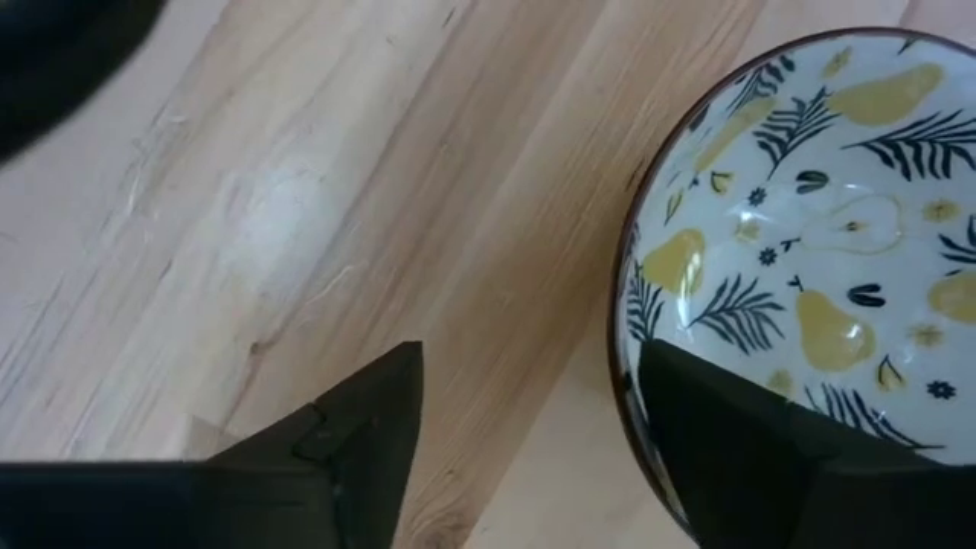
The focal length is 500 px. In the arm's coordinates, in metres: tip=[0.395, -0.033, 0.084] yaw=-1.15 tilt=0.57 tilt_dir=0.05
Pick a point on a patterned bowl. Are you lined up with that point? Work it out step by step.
Patterned bowl: pixel (798, 253)
Going straight down, the gripper lands at: (498, 366)
Gap right in the picture: about 0.087 m
Gap up in the picture: about 0.032 m
Picture right, in the arm's axes = (cos(yaw), sin(yaw)) = (cos(-1.15), sin(-1.15)) = (0.408, -0.913)
Picture up, in the arm's axes = (-sin(yaw), cos(yaw)) = (0.913, 0.408)
Move = gap right * picture right + gap up * picture up = 0.087 * (0.408, -0.913) + 0.032 * (0.913, 0.408) = (0.065, -0.066) m
Target = tip + move = (0.395, -0.033) + (0.065, -0.066) = (0.460, -0.099) m
Length of the move = sqrt(0.065^2 + (-0.066)^2) = 0.093 m
Lined up (within 0.02 m)? 0.093 >= 0.02, so no
